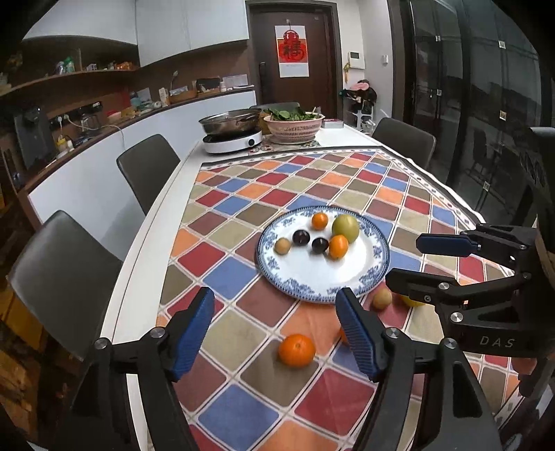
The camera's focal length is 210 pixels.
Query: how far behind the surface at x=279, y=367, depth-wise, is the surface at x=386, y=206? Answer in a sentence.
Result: The surface at x=386, y=206 is more remote from the camera than the surface at x=279, y=367 by 8.6 inches.
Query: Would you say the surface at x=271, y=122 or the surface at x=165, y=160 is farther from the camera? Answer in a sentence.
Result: Measured from the camera, the farther of the surface at x=271, y=122 and the surface at x=165, y=160 is the surface at x=165, y=160.
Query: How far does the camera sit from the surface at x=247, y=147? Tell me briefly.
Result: The surface at x=247, y=147 sits 32.1 inches from the camera.
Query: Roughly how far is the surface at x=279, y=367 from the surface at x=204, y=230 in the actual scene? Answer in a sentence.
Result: The distance of the surface at x=279, y=367 from the surface at x=204, y=230 is about 11.8 inches.
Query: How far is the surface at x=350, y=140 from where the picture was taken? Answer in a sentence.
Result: In this image, the depth of the surface at x=350, y=140 is roughly 32.3 inches.
